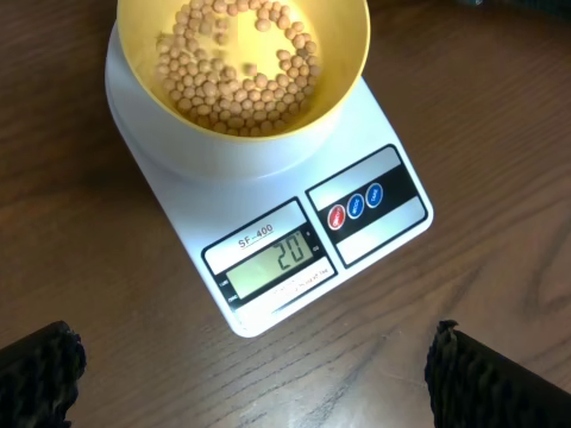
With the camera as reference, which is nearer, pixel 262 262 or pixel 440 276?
pixel 262 262

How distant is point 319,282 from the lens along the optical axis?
24.0 centimetres

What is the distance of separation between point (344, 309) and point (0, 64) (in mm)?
275

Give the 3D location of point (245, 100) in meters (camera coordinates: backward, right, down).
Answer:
(-0.207, -0.022, -0.061)

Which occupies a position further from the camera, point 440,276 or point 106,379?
point 440,276

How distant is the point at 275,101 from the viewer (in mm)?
212

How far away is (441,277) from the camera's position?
0.897ft

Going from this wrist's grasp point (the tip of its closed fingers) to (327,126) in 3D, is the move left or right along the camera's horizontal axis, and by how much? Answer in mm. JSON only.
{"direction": "right", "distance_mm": 32}

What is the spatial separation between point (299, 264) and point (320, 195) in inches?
1.75

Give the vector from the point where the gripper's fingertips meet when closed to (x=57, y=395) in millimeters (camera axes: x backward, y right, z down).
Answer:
(7, -47, 9)

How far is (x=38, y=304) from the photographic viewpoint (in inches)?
8.79

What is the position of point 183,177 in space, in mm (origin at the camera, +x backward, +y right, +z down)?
(-225, -60, -21)

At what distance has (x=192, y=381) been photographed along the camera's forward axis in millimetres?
235

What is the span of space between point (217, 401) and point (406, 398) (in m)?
0.12

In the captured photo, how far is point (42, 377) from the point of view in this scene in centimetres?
8.1

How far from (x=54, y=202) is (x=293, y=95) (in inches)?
6.34

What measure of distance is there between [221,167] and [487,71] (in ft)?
0.73

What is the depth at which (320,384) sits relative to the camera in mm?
249

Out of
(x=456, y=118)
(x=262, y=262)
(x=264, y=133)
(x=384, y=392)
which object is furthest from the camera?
(x=456, y=118)

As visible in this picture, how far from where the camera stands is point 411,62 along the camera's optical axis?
0.949ft

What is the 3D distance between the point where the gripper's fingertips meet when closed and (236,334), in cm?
15.6

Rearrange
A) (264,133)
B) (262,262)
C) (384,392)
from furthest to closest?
(384,392) → (262,262) → (264,133)

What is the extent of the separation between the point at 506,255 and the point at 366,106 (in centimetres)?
14.7

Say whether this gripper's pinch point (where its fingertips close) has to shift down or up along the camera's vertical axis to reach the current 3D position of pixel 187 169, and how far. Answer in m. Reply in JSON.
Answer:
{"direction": "up", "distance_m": 0.058}

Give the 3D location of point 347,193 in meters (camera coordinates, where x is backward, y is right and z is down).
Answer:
(-0.246, 0.039, -0.013)

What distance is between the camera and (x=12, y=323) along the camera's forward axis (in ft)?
0.72

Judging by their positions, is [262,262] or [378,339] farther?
[378,339]
